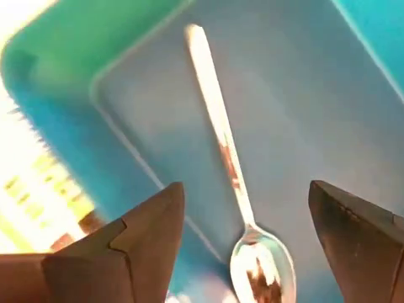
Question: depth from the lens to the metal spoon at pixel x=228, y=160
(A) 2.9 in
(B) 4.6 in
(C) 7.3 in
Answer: C

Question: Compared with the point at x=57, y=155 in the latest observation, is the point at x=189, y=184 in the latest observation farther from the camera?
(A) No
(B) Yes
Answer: B

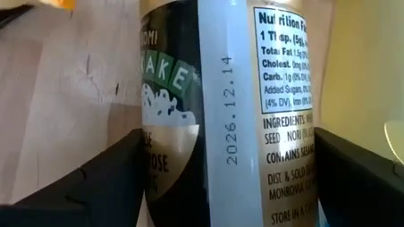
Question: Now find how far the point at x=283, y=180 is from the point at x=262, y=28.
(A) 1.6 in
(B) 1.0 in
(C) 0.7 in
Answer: A

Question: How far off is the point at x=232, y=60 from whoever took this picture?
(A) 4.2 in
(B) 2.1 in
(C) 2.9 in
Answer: C

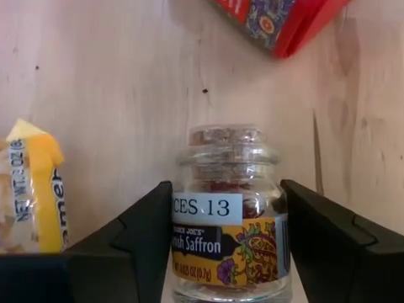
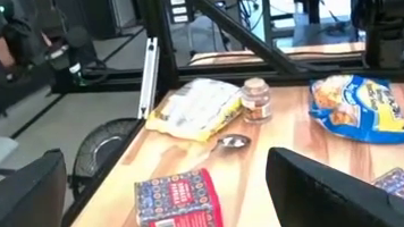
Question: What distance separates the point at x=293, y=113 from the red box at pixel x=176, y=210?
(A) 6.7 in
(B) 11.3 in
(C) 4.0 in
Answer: B

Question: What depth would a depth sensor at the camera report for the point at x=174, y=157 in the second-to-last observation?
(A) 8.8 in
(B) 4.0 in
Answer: B

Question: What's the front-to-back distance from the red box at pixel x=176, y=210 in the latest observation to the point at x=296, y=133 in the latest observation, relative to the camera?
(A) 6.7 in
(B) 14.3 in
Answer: A

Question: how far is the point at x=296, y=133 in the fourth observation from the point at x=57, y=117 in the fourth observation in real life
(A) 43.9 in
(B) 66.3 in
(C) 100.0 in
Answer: C

